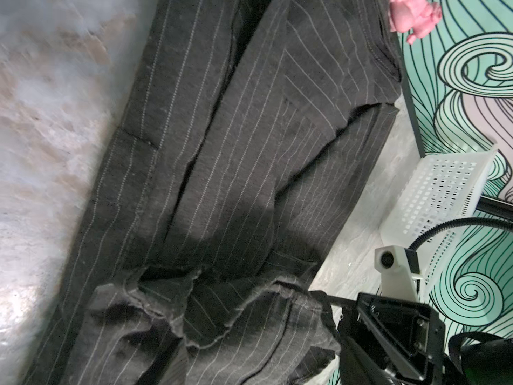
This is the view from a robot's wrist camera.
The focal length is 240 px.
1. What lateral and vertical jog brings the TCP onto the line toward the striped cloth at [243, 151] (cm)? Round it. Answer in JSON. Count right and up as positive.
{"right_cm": -1, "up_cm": 5}
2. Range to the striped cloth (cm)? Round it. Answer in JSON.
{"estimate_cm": 16}
